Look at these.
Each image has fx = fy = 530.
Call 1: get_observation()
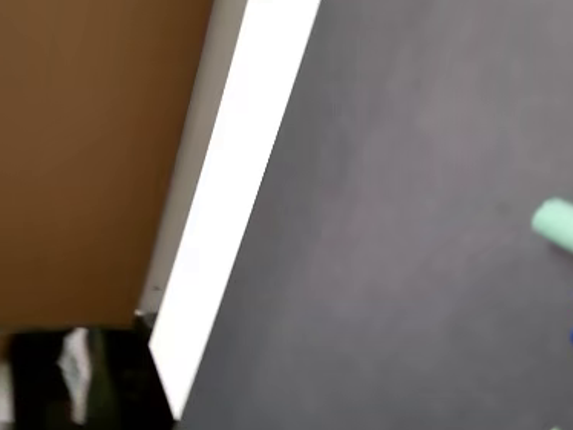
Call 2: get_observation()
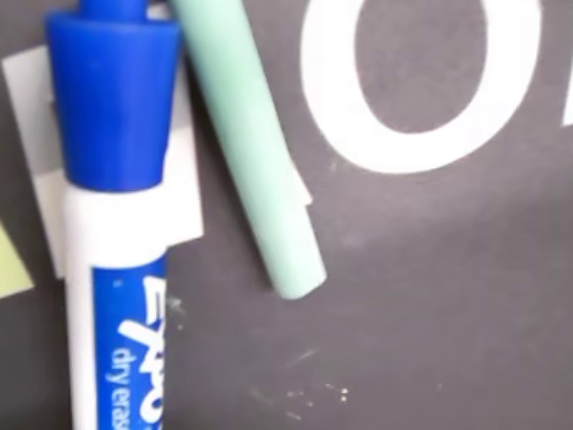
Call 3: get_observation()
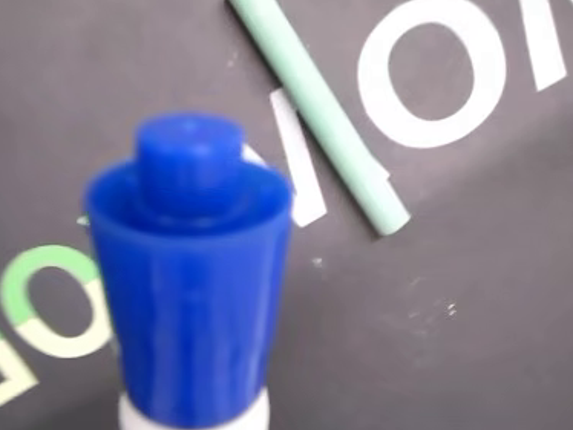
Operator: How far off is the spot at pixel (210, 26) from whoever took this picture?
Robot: about 15.2 cm
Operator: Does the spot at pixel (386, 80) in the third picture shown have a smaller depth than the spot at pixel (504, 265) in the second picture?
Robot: nope
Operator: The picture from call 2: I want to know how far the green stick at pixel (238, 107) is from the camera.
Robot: about 8.2 cm
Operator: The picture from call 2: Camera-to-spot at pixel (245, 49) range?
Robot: about 8.0 cm
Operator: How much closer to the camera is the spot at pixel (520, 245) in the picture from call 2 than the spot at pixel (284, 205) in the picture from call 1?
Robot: 14.6 cm
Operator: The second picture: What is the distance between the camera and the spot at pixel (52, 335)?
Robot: about 10.1 cm
